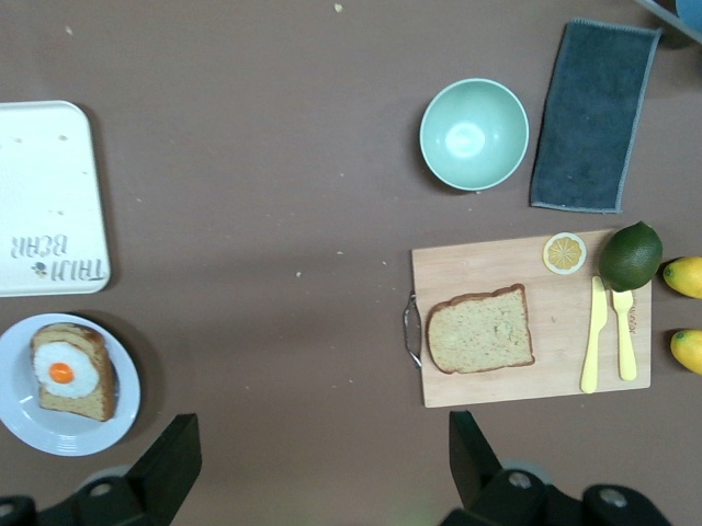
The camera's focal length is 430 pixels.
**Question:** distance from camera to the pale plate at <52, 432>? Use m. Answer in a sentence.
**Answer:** In camera coordinates, the pale plate at <52, 432> has a depth of 0.632 m.

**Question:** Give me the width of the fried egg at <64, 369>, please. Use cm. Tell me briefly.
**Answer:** The width of the fried egg at <64, 369> is 9.0 cm.

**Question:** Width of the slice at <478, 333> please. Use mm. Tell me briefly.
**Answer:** Measured across, the slice at <478, 333> comes to 141 mm.

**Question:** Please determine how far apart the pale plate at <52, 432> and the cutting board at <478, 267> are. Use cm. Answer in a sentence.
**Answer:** The direct distance between the pale plate at <52, 432> and the cutting board at <478, 267> works out to 67.5 cm.

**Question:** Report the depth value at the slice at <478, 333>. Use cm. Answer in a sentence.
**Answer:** Measured from the camera, the slice at <478, 333> is 60.1 cm away.

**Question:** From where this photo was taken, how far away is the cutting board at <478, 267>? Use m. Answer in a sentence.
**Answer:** The distance between the lens and the cutting board at <478, 267> is 0.586 m.

